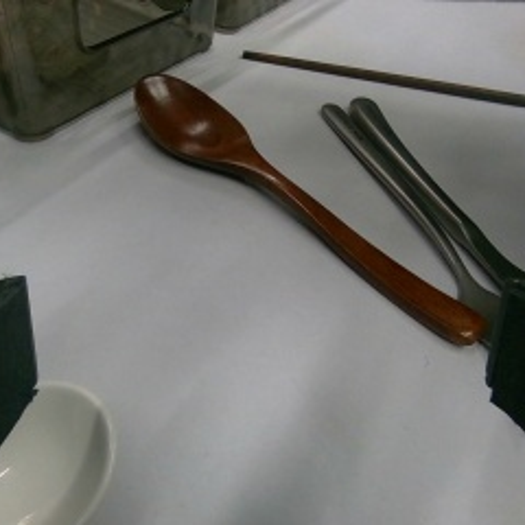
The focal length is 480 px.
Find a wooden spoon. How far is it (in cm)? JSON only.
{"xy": [191, 125], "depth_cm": 21.4}
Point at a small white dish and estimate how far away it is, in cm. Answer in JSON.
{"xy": [42, 482], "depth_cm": 12.2}
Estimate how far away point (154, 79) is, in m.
0.225
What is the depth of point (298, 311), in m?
0.169
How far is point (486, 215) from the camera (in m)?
0.218
